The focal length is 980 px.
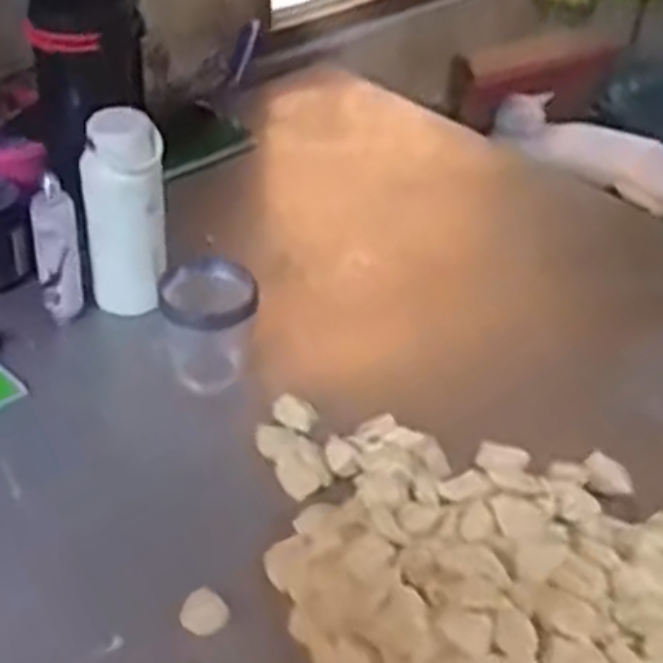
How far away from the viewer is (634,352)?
1.276 meters

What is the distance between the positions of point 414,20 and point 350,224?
2.512ft

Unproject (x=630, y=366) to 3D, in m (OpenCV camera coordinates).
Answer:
(0.354, 0.042, 1.260)

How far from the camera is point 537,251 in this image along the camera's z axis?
1437mm

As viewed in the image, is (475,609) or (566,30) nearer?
(475,609)

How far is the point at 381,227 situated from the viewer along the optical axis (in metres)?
1.457

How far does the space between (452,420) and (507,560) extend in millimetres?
447

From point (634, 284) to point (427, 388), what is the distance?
0.305m

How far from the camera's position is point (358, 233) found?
142.8cm

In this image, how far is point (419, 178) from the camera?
1597 mm

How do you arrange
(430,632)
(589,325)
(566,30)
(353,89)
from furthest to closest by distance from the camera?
(566,30) → (353,89) → (589,325) → (430,632)

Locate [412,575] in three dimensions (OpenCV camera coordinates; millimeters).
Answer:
(62, 195, 811)

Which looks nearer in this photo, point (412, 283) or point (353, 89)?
point (412, 283)

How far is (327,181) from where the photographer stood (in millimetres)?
1559

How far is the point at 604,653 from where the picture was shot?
2.526 ft

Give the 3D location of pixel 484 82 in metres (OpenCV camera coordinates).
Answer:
(0.327, -0.544, 2.212)

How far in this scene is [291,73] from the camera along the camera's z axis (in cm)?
186.4

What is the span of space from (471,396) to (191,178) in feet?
1.769

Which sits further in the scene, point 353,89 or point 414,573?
point 353,89

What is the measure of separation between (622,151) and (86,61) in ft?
4.261

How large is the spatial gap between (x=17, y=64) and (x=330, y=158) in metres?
0.559

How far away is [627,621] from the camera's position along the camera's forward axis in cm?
79.6

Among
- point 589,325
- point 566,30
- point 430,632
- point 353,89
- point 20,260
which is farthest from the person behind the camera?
point 566,30
